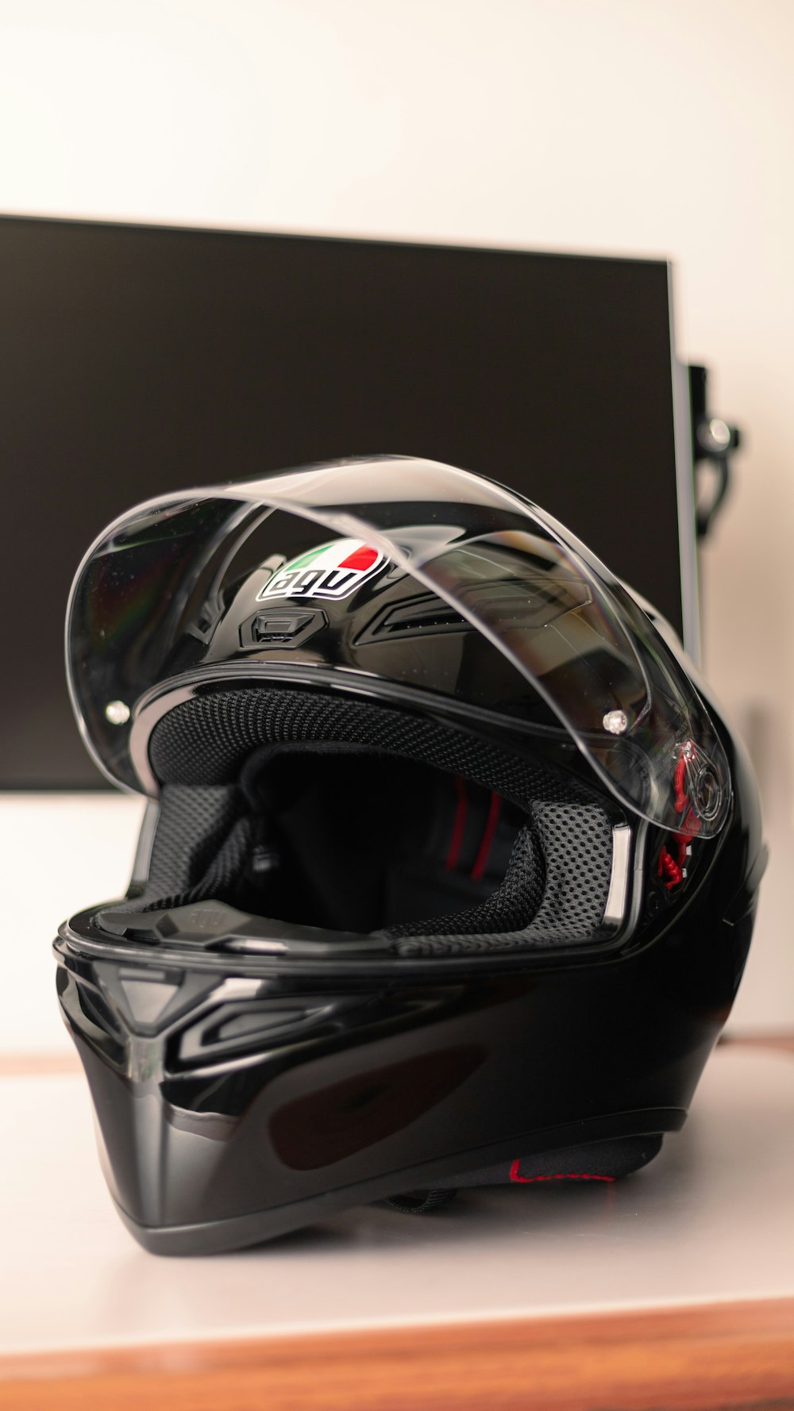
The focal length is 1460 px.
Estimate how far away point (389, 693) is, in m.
0.53
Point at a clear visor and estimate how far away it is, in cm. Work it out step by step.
Pixel: (445, 559)
Edges: (89, 553), (694, 689)
Size in the image = √((694 - 89)² + (689 - 553)²) = 620 px
Physical size ≈ 22.5 cm
Depth = focal length · physical size / size in the image = 1460 · 22.5 / 620 = 53.0 cm
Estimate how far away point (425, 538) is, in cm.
49.2
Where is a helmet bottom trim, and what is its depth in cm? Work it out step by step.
Pixel: (420, 1180)
Edges: (140, 1243), (683, 1120)
Size in the image = √((683 - 140)² + (1243 - 1120)²) = 557 px
Physical size ≈ 19.2 cm
Depth = focal length · physical size / size in the image = 1460 · 19.2 / 557 = 50.3 cm
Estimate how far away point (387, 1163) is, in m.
0.50
